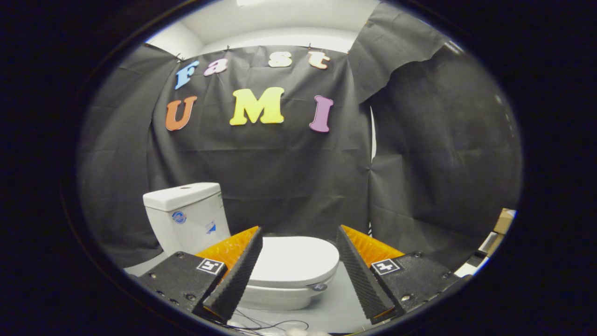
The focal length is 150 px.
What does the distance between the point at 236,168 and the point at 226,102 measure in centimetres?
59.4

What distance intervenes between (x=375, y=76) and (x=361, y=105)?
296 millimetres

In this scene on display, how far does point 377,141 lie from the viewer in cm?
88.9

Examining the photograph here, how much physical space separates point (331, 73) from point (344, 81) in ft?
0.46

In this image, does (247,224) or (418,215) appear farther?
(247,224)

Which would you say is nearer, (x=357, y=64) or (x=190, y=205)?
(x=190, y=205)

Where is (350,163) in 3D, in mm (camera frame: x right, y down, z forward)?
(350, -65, 1067)

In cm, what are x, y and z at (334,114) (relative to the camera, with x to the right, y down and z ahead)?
(23.4, -48.9, 105.1)

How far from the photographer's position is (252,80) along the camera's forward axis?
3.047 ft

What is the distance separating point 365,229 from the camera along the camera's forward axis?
1.01 m

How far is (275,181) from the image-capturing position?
43.37 inches

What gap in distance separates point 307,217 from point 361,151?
72.9cm

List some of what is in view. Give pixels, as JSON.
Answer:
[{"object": "bowl", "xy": [280, 295]}]

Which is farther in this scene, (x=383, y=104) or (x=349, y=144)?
(x=349, y=144)

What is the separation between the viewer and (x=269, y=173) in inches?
42.70

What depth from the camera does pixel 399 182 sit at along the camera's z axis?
71.9cm

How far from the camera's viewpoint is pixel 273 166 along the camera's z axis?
1.08 m

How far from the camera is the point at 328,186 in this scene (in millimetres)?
1151
